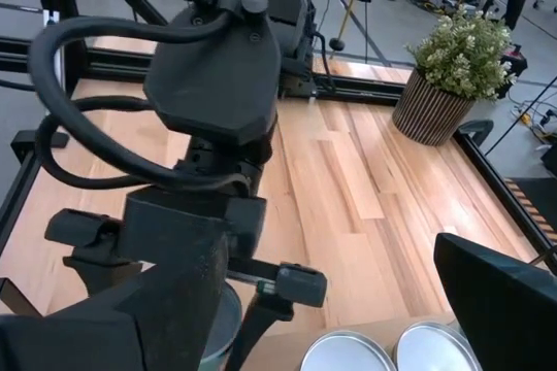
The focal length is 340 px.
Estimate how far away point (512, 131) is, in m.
2.716
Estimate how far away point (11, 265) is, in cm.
34.0
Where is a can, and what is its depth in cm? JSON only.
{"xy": [345, 350], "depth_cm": 22.3}
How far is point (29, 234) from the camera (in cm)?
36.6
